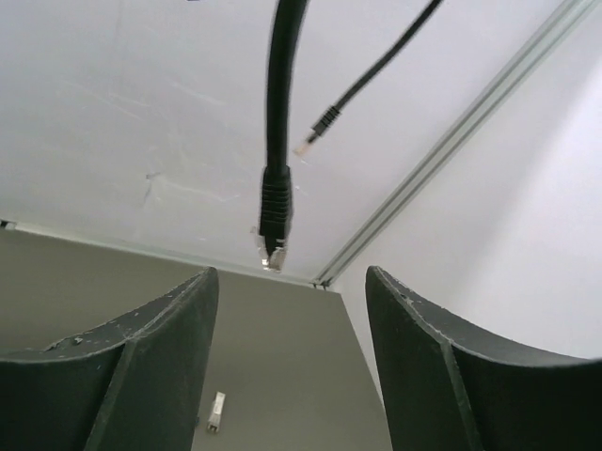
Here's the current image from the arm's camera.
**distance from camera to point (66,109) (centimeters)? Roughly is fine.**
52 cm

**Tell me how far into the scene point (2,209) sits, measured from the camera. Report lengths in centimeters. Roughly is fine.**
60 cm

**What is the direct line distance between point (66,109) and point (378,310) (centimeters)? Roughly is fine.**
57 cm

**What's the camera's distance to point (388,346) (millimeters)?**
115 mm

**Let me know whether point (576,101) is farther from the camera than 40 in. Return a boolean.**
False

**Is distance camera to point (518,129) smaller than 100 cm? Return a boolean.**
True

